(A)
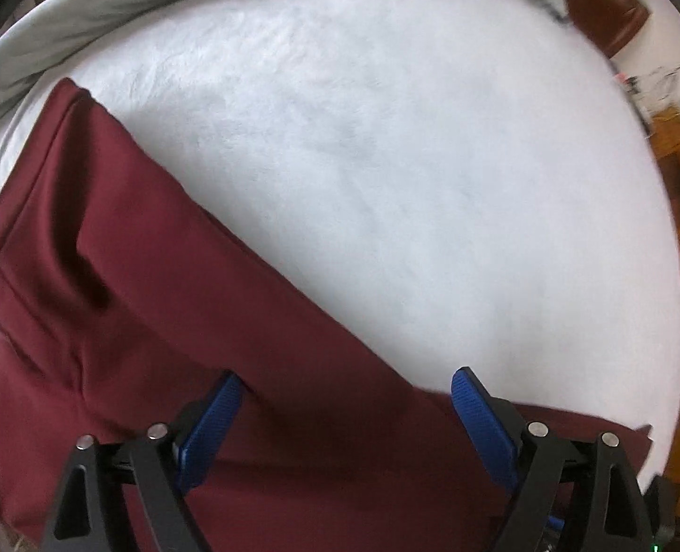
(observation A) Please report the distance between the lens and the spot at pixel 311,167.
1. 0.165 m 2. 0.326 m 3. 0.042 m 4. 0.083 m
1
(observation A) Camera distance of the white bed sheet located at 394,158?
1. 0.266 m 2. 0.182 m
2
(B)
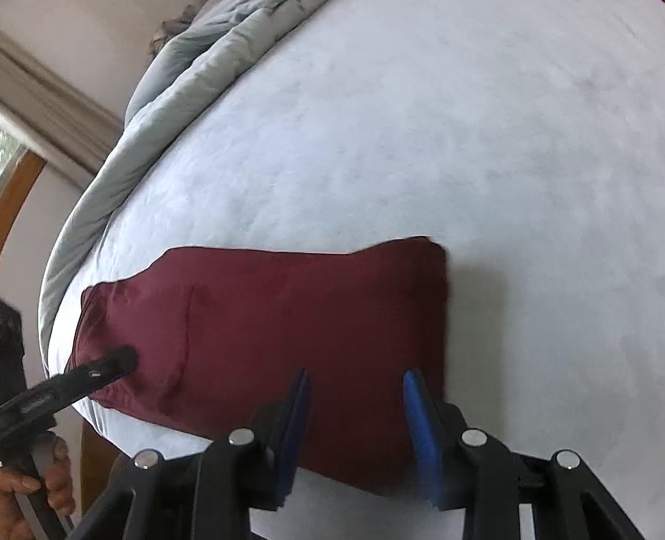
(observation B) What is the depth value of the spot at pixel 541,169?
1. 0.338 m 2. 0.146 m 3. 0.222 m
3
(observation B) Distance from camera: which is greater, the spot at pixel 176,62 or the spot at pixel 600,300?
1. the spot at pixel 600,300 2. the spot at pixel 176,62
2
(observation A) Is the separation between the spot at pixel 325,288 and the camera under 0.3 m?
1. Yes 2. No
1
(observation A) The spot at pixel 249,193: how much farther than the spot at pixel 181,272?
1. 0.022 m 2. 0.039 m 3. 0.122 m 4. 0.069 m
2
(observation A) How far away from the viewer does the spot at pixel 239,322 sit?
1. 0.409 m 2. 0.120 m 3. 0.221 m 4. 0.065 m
2
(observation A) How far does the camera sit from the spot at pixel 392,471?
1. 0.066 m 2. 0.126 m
2
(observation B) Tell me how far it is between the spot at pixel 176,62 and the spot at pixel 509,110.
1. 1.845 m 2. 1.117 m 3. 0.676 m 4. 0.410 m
2
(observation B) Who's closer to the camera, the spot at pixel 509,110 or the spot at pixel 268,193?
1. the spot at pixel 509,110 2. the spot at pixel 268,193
1
